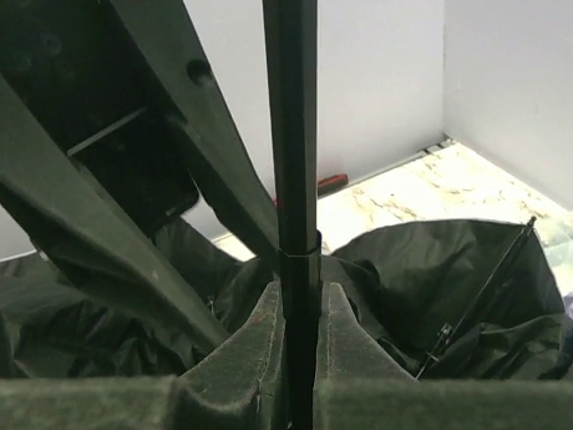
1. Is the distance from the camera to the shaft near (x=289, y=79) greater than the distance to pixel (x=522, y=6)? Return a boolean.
false
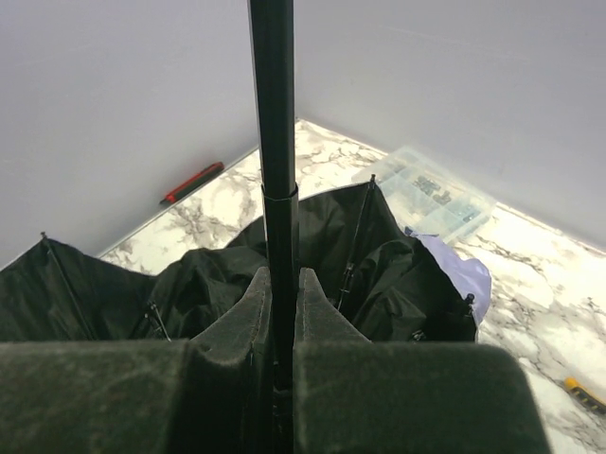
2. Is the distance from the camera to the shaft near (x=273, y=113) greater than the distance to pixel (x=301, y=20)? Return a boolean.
false
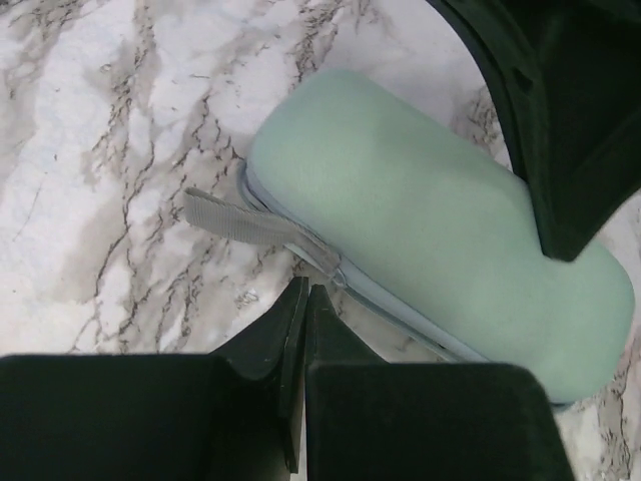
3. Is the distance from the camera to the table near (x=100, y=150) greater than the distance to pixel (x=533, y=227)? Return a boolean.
true
